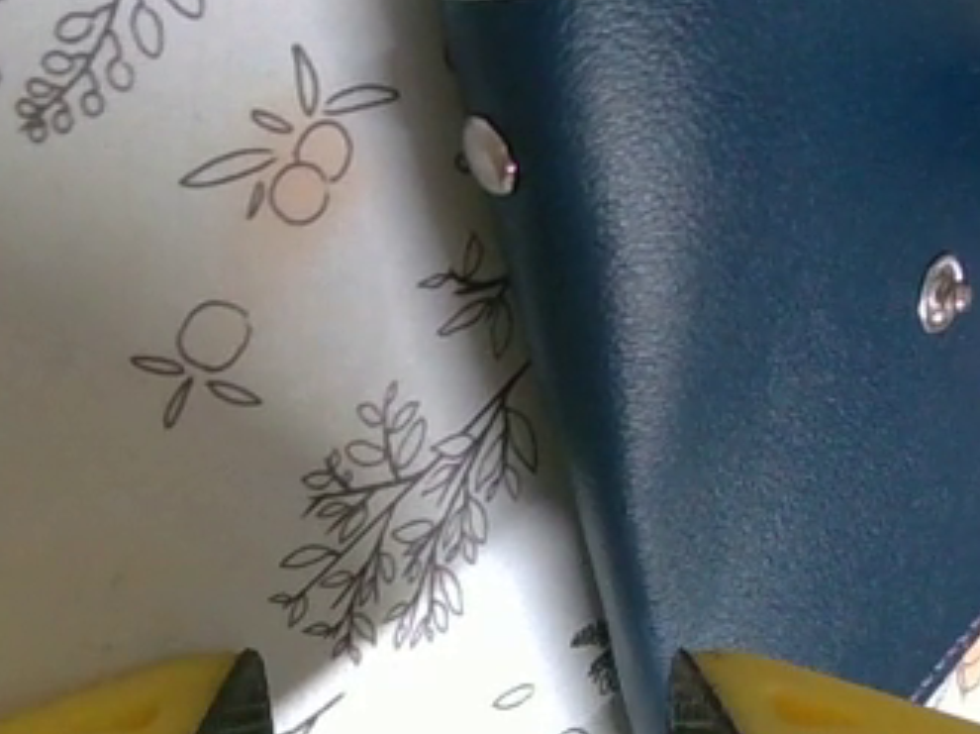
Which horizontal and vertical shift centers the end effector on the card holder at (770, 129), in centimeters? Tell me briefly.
You'd go 2.6 centimetres to the right and 4.0 centimetres up.
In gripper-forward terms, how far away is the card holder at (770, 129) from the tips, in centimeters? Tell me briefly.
The card holder at (770, 129): 2.6 centimetres.
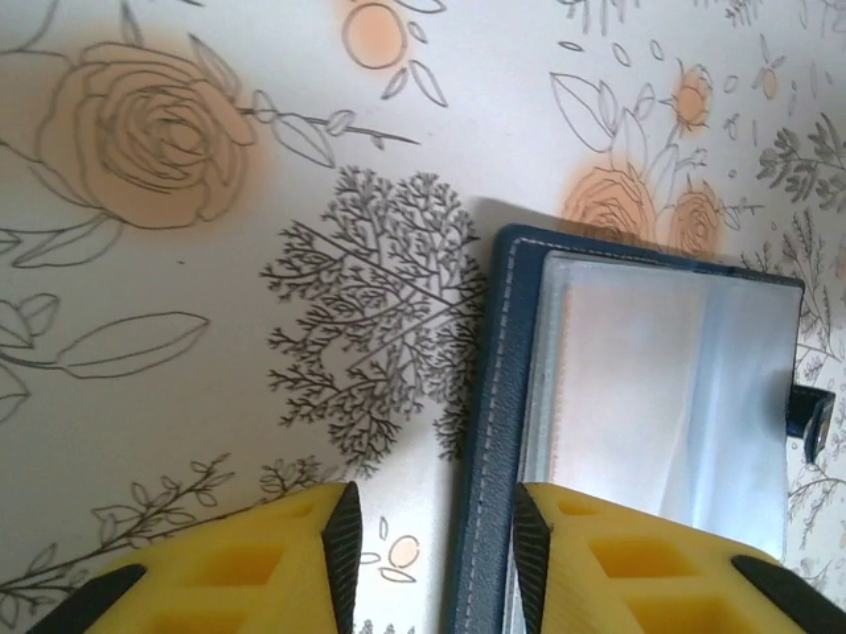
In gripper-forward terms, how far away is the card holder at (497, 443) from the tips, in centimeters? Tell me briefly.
The card holder at (497, 443): 1.8 centimetres.
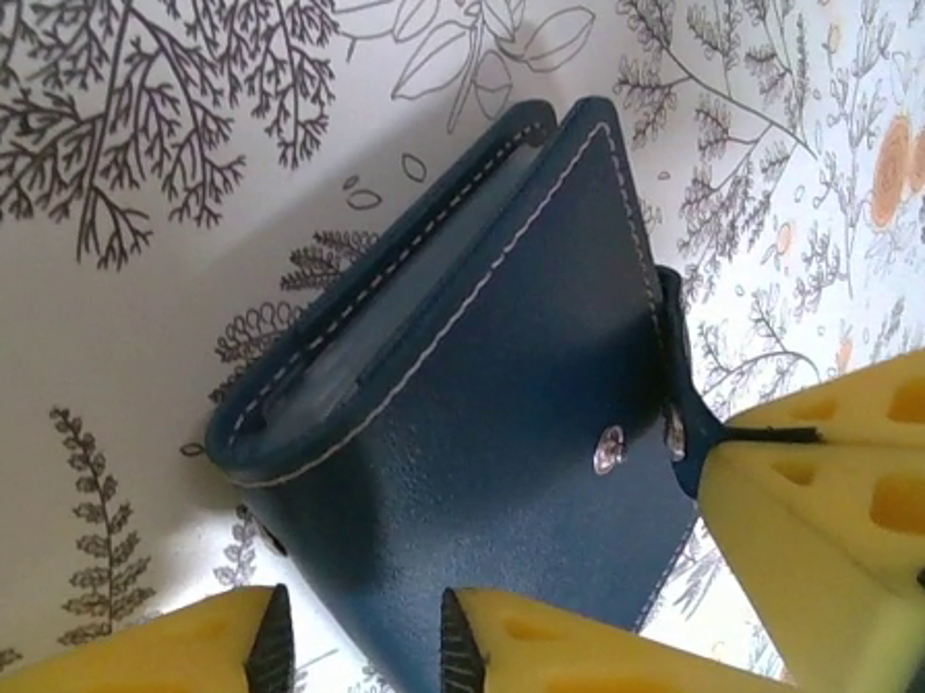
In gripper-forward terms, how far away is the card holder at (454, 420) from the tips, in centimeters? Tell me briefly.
The card holder at (454, 420): 1.7 centimetres.
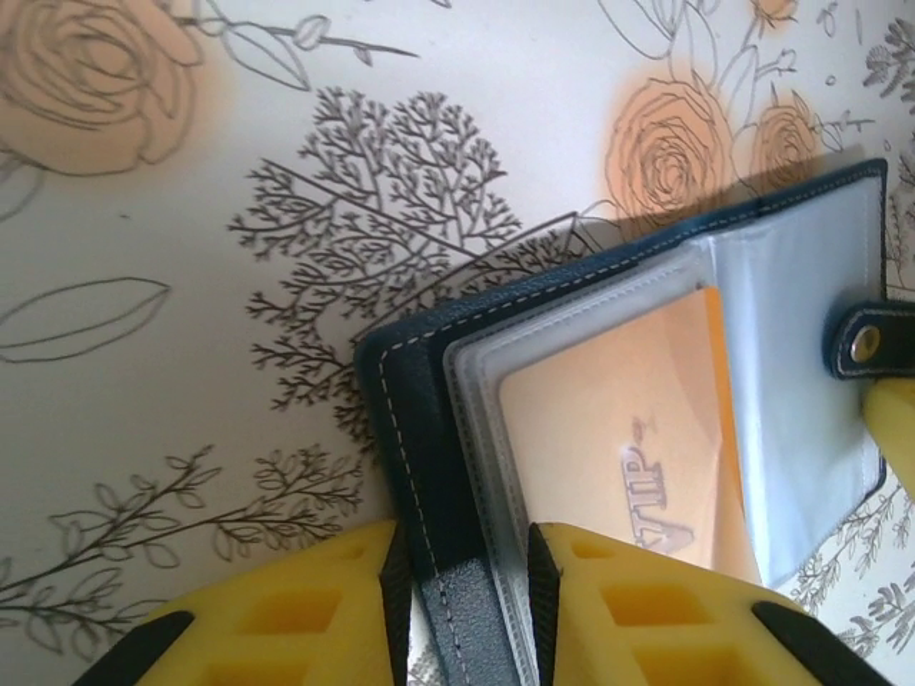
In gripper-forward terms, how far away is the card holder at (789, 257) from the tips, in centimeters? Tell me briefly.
The card holder at (789, 257): 5.7 centimetres.
